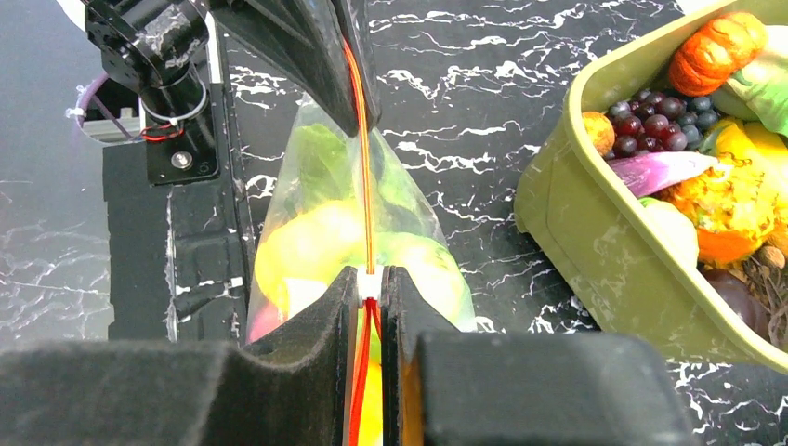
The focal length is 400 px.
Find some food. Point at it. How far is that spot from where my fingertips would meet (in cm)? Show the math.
Where the fingertips would meet: at (372, 273), depth ≈ 14.9 cm
Food: at (726, 44), depth ≈ 37.3 cm
Ahead = object depth - fingertip depth = 37.3 - 14.9 = 22.4 cm
Right of the fingertips ≈ 31.9 cm
Down from the fingertips ≈ -18.8 cm
Straight-line distance = √(ahead² + right² + down²) = √(22.4² + 31.9² + (-18.8)²) = 43.3 cm
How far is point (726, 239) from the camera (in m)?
0.361
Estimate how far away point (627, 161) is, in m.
0.360
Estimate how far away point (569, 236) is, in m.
0.361
